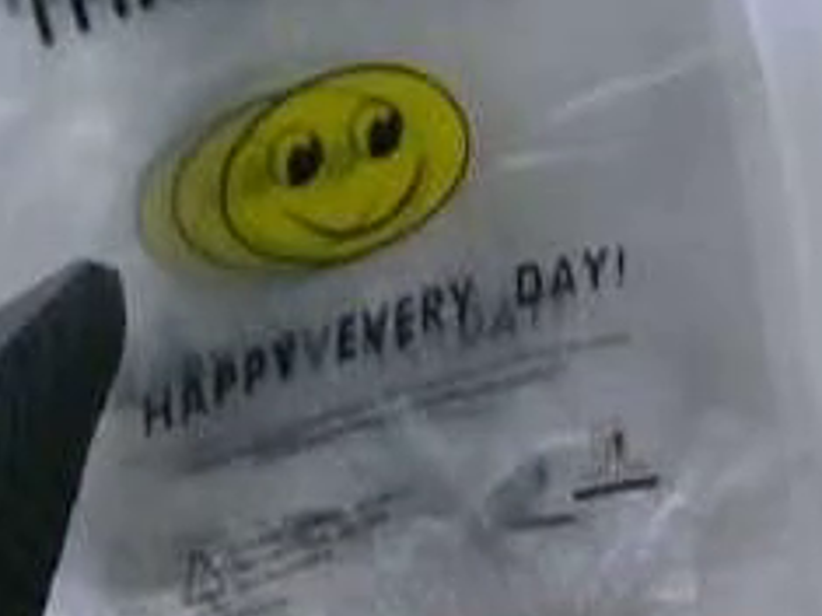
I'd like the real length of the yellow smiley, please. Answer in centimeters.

14.1

